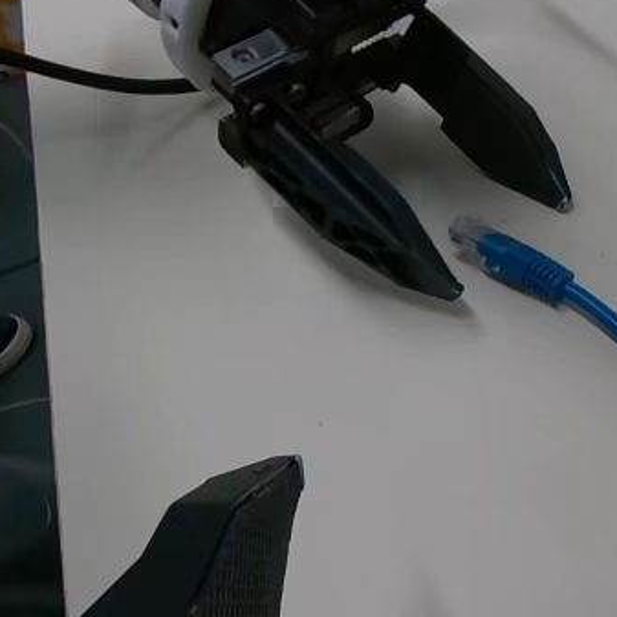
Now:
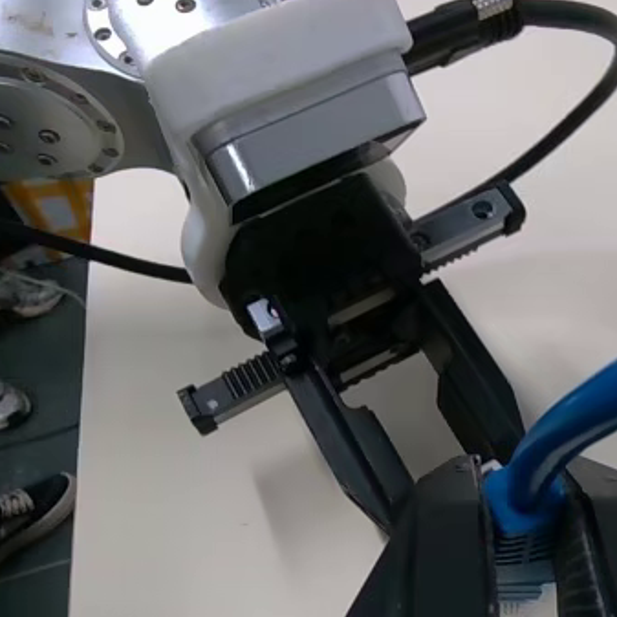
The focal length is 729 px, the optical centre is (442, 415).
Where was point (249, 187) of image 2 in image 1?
out of view
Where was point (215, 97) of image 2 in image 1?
out of view
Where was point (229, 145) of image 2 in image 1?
out of view
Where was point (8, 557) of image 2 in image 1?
out of view
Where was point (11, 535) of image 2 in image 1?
out of view
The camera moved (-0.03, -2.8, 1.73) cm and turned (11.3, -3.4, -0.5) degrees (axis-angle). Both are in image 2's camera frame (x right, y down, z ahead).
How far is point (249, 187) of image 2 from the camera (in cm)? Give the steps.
Match in image 1: out of view, so can't triangulate
Estimated depth ≈ 12.5 cm
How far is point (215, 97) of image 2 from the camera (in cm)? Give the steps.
Match in image 1: out of view, so can't triangulate
Estimated depth ≈ 12.0 cm
